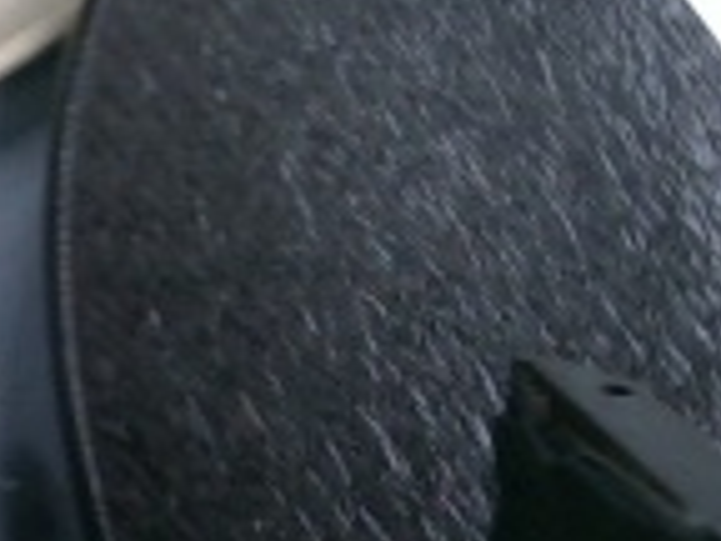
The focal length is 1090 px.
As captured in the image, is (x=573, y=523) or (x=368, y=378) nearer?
(x=573, y=523)

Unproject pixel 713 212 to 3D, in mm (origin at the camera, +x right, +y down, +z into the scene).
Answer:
(72, -11, 249)

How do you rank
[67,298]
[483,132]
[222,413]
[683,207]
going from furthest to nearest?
[683,207]
[483,132]
[222,413]
[67,298]

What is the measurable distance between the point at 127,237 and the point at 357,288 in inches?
1.95

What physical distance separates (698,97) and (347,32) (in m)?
0.102

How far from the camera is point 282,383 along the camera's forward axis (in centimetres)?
14.7

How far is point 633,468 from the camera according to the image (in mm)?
87

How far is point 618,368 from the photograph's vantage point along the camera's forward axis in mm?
216

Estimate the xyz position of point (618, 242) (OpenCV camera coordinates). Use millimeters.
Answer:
(49, -5, 227)

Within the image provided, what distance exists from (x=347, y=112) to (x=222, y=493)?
0.233 feet

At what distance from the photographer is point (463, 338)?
18.5 centimetres

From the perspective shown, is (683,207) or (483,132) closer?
(483,132)

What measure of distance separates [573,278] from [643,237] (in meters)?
0.027

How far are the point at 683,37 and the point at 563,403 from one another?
0.172 metres

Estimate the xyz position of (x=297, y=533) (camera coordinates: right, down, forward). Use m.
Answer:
(-0.008, 0.034, 0.140)

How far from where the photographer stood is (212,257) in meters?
0.141

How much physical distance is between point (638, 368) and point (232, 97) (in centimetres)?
10.6

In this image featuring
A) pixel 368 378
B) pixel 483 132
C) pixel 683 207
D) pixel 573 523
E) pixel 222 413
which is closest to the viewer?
pixel 573 523

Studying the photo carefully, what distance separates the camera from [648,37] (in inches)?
9.63

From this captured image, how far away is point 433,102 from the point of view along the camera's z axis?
19.5 cm

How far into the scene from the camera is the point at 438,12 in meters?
0.201

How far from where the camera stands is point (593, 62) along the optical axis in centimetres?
23.3
